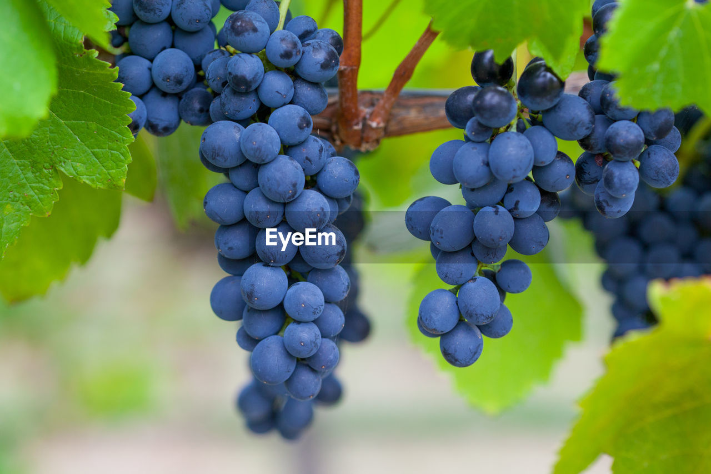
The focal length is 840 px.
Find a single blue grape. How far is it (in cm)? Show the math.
Location: (569, 118)
Endpoints: (543, 120), (594, 116)
Span in pixels = √((594 − 543)² + (120 − 116)²) = 51 px
True span ≈ 1.6 cm
Depth = focal length × true span ÷ span in pixels = 840 × 1.6 ÷ 51 = 26.4 cm
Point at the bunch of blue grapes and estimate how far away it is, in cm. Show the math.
Location: (285, 206)
Endpoints: (271, 4), (292, 438)
Span in pixels = √((292 − 271)² + (438 − 4)²) = 435 px
True span ≈ 14.6 cm
Depth = focal length × true span ÷ span in pixels = 840 × 14.6 ÷ 435 = 28.2 cm
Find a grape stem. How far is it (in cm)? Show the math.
Location: (396, 86)
Endpoints: (366, 142), (431, 24)
Span in pixels = √((431 − 366)² + (142 − 24)²) = 135 px
True span ≈ 5.3 cm
Depth = focal length × true span ÷ span in pixels = 840 × 5.3 ÷ 135 = 33.0 cm
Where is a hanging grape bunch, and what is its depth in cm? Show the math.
Location: (492, 198)
Endpoints: (450, 363), (531, 62)
Span in pixels = √((531 − 450)² + (363 − 62)²) = 312 px
True span ≈ 10.1 cm
Depth = focal length × true span ÷ span in pixels = 840 × 10.1 ÷ 312 = 27.2 cm
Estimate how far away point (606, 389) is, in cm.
27.3
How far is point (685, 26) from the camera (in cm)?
25.2
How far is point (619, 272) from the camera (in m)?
0.45
